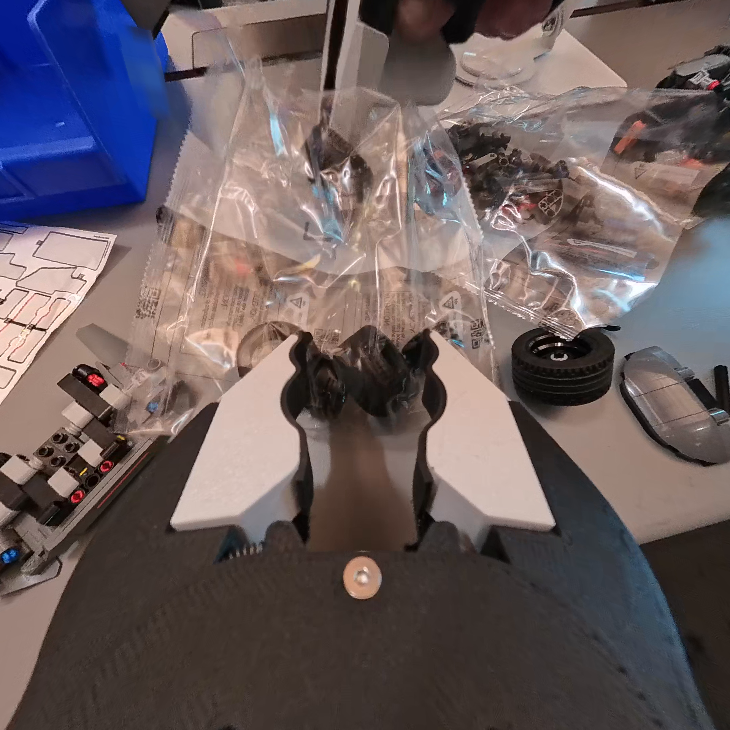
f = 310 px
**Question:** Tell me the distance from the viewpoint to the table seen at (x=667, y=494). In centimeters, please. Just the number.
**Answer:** 14.8

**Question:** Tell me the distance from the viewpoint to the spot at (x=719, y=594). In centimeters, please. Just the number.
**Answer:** 11.6

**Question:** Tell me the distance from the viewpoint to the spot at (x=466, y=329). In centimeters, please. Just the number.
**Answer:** 16.0

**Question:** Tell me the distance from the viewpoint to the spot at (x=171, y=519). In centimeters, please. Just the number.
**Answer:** 6.1

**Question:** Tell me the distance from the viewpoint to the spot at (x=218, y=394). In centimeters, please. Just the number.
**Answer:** 17.1

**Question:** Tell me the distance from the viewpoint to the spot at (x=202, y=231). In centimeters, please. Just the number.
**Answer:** 16.8

